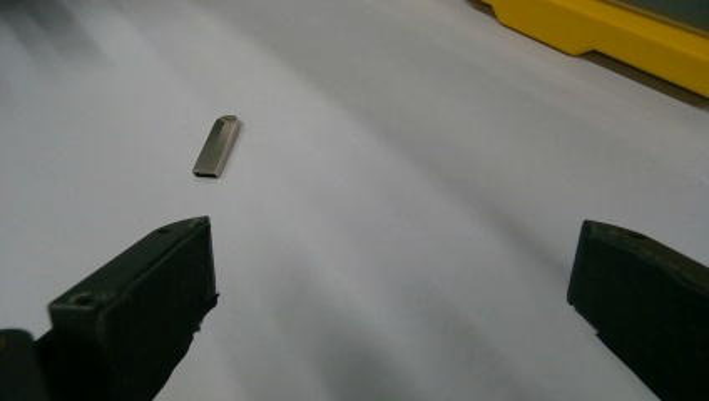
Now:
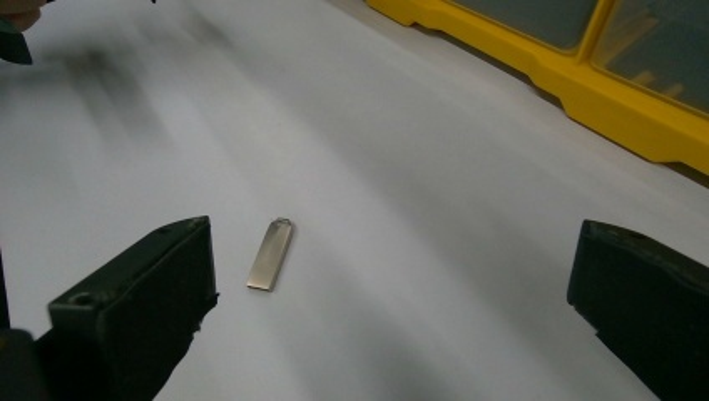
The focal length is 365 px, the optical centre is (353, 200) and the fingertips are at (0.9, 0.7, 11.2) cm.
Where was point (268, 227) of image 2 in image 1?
[214, 123]
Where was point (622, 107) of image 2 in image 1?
[544, 2]
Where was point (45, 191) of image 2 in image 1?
out of view
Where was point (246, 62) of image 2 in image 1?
out of view
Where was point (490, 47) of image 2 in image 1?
out of view
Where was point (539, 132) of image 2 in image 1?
[473, 36]
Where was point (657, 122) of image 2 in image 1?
[574, 12]
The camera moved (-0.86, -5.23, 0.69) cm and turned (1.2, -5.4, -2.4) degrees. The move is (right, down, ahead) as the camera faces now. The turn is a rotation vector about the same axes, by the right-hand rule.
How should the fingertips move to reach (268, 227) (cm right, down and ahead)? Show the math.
Same point in image 1: (214, 123)
Lens distortion: small
Without the rotation = (214, 123) rotated by (-1.2, 5.4, 2.4) degrees = (256, 128)
Shift in y = 128 - 227 = -99 px
Pixels from centre = 128 - 200 = -72 px
Depth = (focal length · move down - pixels from centre · move ahead) / shift = (365 · (-5.23) - (-72) · 0.69) / (-99) = (-1908.95 - (-49.68)) / (-99) = -1859.27 / (-99) = 18.8 cm
Right of the camera = (x - centre x) · depth / focal length = (268 - 353) · 18.8 / 365 = -4.4 cm
Down from the camera = (y - centre y) · depth / focal length = (227 - 200) · 18.8 / 365 = 1.4 cm
Offset = (right, down, depth) - fingertips = (-4.4, 1.4, 18.8) - (0.9, 0.7, 11.2) = (-5.3, 0.7, 7.6) cm
Between the fingers? no
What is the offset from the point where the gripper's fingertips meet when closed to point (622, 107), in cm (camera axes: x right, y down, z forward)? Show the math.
Same point in image 1: (544, 2)
Lens distortion: small
Without the rotation = (544, 2) rotated by (-1.2, 5.4, 2.4) degrees = (596, 10)
Shift in y = 10 - 107 = -97 px
Pixels from centre = 10 - 200 = -190 px
Depth = (focal length · move down - pixels from centre · move ahead) / shift = (365 · (-5.23) - (-190) · 0.69) / (-97) = (-1908.95 - (-131.1)) / (-97) = -1777.85 / (-97) = 18.3 cm
Right of the camera = (x - centre x) · depth / focal length = (622 - 353) · 18.3 / 365 = 13.5 cm
Down from the camera = (y - centre y) · depth / focal length = (107 - 200) · 18.3 / 365 = -4.7 cm
Offset = (right, down, depth) - fingertips = (13.5, -4.7, 18.3) - (0.9, 0.7, 11.2) = (12.6, -5.4, 7.1) cm
Between the fingers? no
